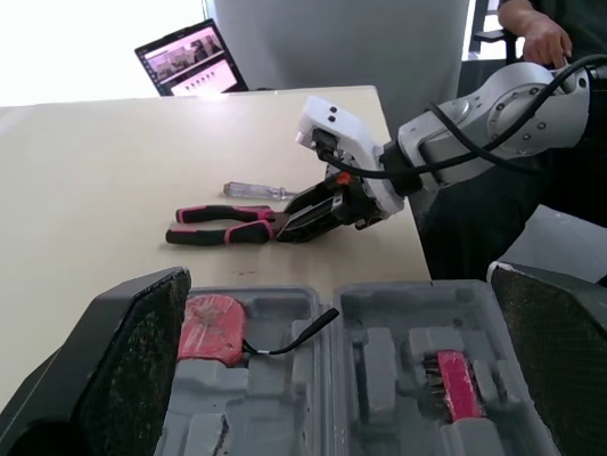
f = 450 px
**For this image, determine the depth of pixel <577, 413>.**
Approximately 7.2 cm

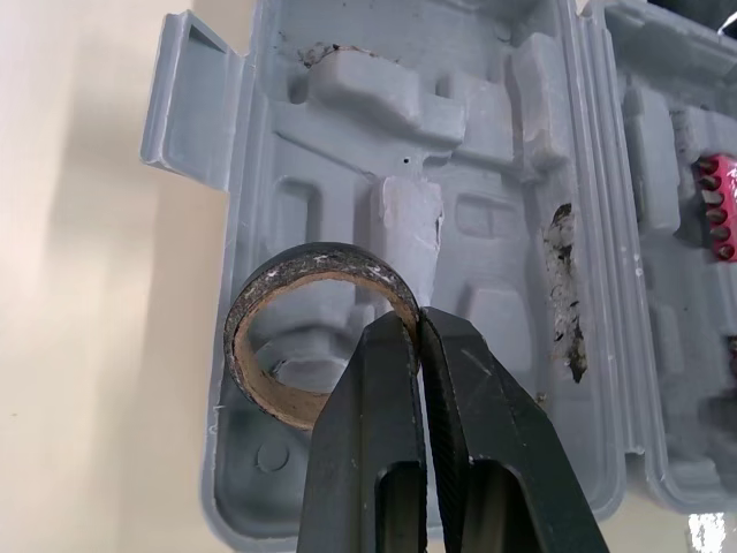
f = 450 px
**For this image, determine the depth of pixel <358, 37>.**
Approximately 15.1 cm

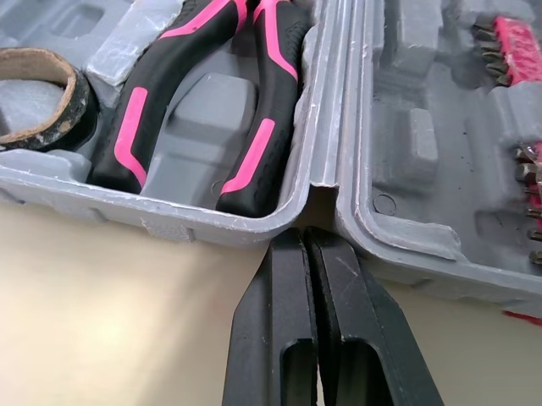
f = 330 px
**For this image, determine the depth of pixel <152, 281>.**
Approximately 10.0 cm

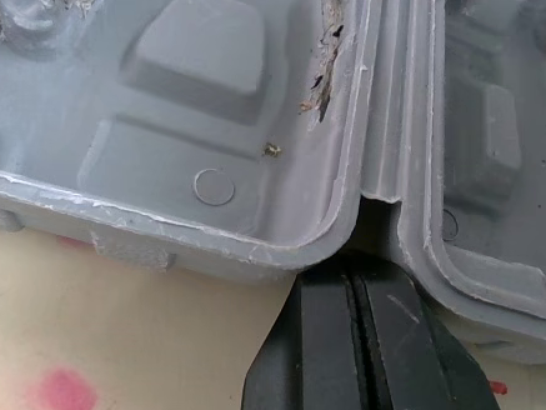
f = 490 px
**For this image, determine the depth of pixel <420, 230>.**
Approximately 8.3 cm

